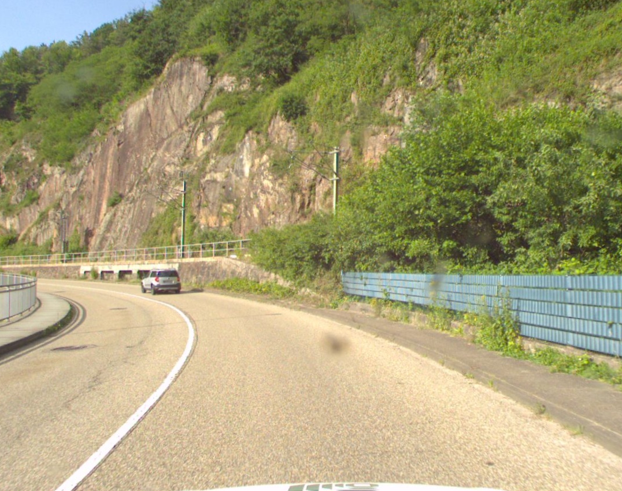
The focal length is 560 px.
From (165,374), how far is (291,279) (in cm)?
1975

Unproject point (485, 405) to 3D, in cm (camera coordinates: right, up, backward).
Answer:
(197, -178, -621)

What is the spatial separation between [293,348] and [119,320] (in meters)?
11.5

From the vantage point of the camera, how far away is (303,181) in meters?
45.0

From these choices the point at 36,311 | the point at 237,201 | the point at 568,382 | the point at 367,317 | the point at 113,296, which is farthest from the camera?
the point at 237,201

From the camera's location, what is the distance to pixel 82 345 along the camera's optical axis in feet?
46.1

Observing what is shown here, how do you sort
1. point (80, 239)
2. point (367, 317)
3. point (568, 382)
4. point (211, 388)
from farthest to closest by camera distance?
point (80, 239)
point (367, 317)
point (211, 388)
point (568, 382)

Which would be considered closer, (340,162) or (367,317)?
(367,317)

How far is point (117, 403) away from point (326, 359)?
3.92 m

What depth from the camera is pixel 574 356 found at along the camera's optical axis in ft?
24.4

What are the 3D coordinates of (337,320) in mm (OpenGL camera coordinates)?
(805, -2274, -17031)

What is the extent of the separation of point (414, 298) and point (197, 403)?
9.59 m

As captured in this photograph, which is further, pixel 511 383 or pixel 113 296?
pixel 113 296

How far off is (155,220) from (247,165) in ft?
58.7

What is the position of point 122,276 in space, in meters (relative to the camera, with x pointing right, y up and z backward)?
(-18.15, -2.96, -54.25)

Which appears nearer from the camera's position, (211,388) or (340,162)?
(211,388)

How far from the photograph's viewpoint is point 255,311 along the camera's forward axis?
72.4 ft

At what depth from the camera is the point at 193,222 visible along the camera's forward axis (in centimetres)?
5918

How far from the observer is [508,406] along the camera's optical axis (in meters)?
6.04

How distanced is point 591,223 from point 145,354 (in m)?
9.90

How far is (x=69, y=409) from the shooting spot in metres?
6.94

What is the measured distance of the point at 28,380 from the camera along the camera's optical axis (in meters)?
9.37

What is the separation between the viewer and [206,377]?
28.1 feet
